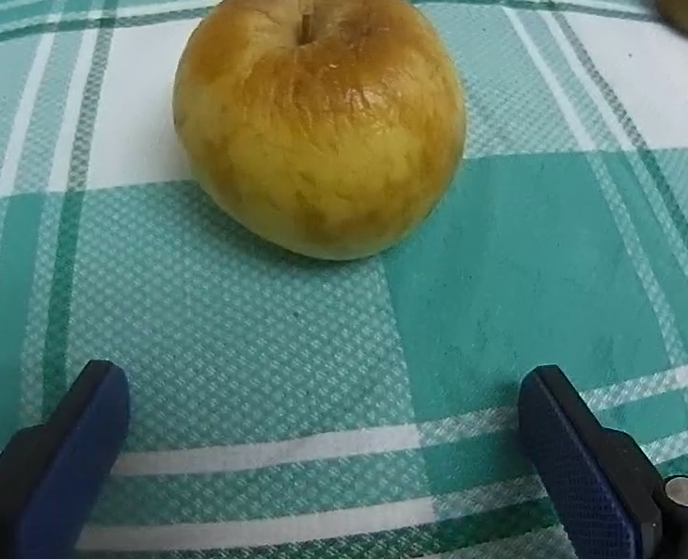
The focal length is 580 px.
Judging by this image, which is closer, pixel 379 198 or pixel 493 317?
pixel 379 198

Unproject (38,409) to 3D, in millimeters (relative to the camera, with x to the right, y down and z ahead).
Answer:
(-68, 31, 115)

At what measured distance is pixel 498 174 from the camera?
6.21 inches

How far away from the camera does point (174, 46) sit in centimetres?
17.7

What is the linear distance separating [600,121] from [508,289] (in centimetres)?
7.7

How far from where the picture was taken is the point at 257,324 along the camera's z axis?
0.131 meters

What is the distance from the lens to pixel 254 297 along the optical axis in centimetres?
13.4

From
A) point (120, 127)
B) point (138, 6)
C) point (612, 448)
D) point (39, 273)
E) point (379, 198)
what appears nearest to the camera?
point (612, 448)

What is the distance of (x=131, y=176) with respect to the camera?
149 millimetres

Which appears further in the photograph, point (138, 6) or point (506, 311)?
point (138, 6)

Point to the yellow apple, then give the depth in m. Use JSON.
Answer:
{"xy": [319, 115], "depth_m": 0.102}

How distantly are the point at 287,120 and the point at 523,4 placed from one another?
154 millimetres

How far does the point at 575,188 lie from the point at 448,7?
0.090 metres

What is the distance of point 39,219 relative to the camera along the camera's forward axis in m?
0.140

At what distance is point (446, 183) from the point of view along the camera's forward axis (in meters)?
0.121

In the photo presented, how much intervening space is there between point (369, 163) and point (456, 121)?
0.023 metres

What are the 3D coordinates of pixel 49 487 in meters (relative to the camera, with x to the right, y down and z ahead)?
(-0.044, 0.033, 0.077)

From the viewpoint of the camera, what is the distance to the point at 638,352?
133mm
